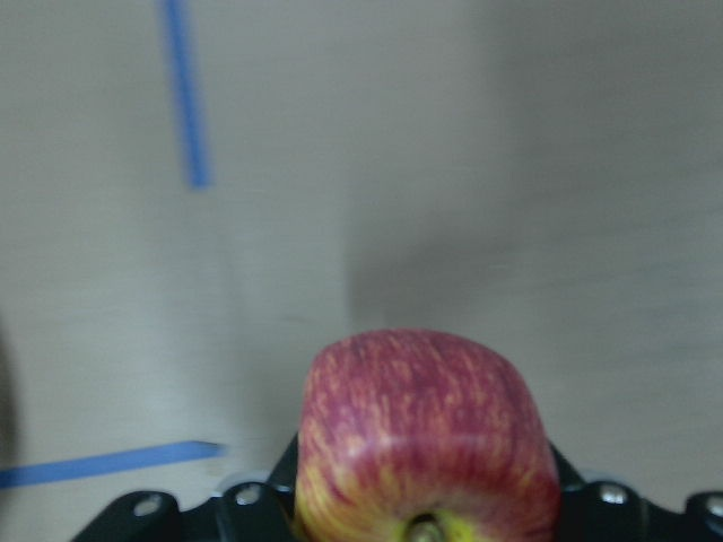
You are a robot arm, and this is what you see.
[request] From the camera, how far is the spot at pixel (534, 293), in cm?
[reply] The camera is 24.8 centimeters from the spot at pixel (534, 293).
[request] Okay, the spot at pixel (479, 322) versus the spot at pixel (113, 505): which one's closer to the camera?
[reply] The spot at pixel (113, 505) is nearer.
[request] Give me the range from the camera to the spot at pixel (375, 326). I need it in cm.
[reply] 25.2 centimeters from the camera.
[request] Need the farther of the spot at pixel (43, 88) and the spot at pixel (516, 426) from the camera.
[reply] The spot at pixel (43, 88).
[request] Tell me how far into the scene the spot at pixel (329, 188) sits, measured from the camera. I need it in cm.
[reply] Approximately 24.3 centimeters.
